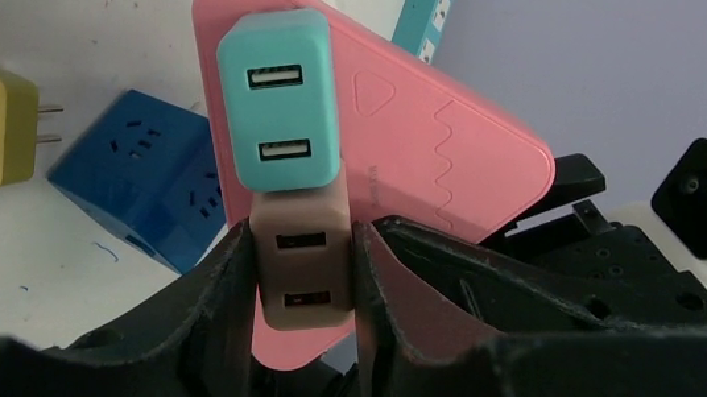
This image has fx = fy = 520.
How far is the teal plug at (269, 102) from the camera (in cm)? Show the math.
Real size ≈ 2.6 cm
Endpoints: (226, 107), (336, 95)
Size in pixels = √((336 − 226)² + (107 − 95)²) = 111 px
Depth = focal length × real size ÷ size in pixels = 520 × 2.6 ÷ 111 = 12.2 cm
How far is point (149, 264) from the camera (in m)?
0.312
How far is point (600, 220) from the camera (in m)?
0.225
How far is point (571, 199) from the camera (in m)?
0.229
